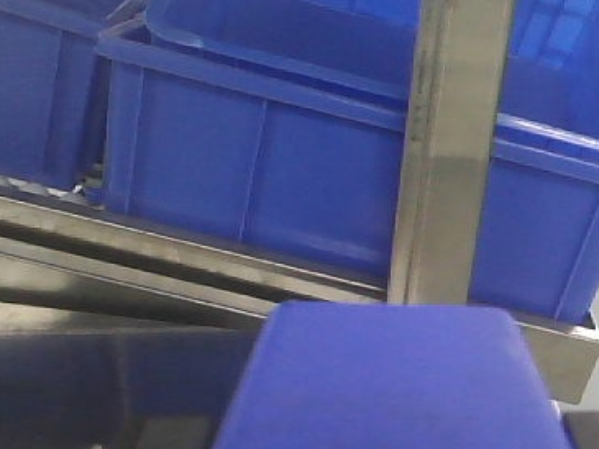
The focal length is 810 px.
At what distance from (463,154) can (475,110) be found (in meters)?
0.031

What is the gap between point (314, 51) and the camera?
86.9 centimetres

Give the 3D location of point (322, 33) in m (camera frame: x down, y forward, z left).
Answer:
(-0.206, 0.882, -0.025)

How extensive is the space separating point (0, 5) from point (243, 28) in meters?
0.248

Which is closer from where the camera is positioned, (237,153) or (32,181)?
(237,153)

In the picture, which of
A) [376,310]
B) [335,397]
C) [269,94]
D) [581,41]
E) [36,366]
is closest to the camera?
[335,397]

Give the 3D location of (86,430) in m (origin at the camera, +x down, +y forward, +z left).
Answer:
(0.129, 0.525, 0.132)

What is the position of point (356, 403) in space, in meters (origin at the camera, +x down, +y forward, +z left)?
(0.021, 0.092, -0.006)

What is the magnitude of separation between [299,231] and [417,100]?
176 mm

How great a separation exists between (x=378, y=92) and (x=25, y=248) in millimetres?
307

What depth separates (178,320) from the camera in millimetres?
674

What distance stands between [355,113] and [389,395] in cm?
54.6

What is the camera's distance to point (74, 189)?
764 millimetres

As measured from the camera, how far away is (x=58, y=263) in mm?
676

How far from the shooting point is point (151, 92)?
65.4 centimetres

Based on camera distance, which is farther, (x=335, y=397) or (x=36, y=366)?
(x=36, y=366)

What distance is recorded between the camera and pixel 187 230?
69.7 centimetres

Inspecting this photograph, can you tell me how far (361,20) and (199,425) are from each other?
2.748 ft

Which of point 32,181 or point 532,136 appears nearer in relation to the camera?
point 532,136

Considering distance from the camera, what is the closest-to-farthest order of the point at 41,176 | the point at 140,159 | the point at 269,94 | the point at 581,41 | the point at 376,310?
the point at 376,310
the point at 269,94
the point at 140,159
the point at 41,176
the point at 581,41

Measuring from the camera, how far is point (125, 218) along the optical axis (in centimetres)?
69.4

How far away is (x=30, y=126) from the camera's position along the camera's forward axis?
0.742 m

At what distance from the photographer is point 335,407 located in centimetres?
9.2
